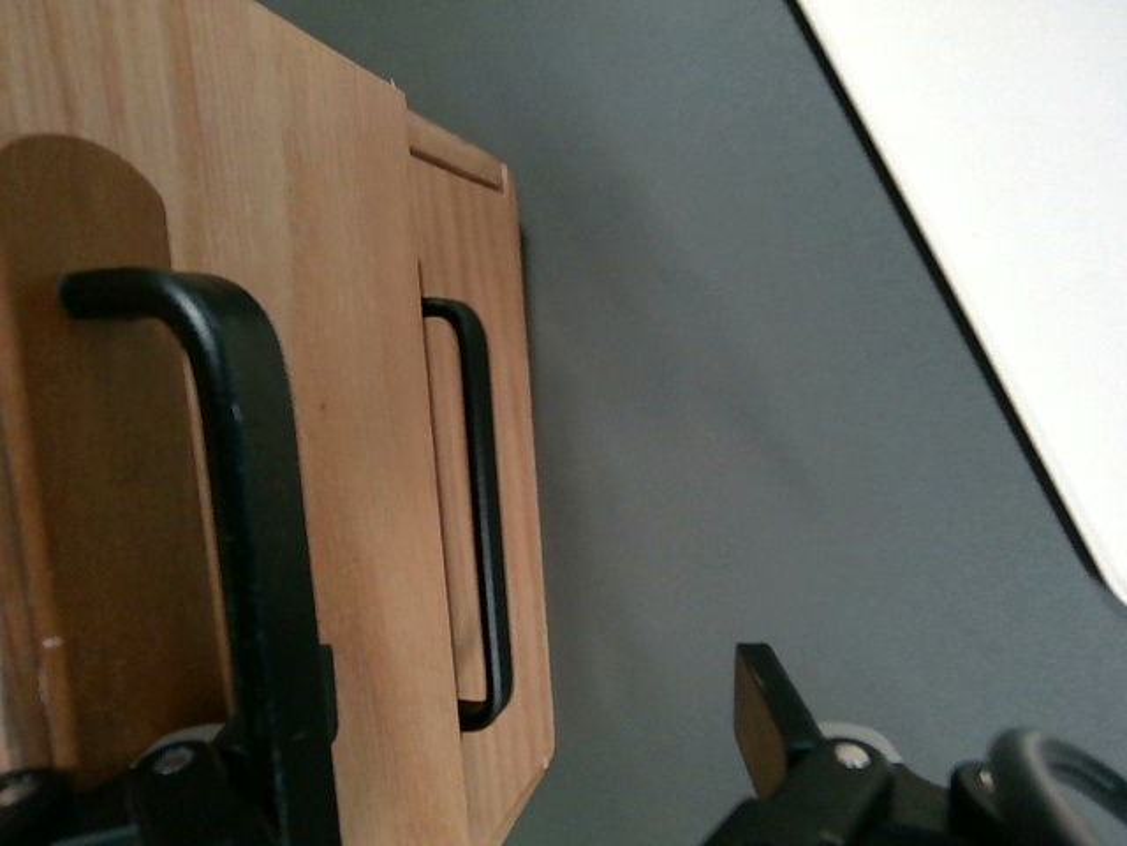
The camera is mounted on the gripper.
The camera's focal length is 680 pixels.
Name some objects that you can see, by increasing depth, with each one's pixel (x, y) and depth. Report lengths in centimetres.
- wooden cabinet: [219, 138]; 14.6 cm
- white board: [1001, 126]; 29.1 cm

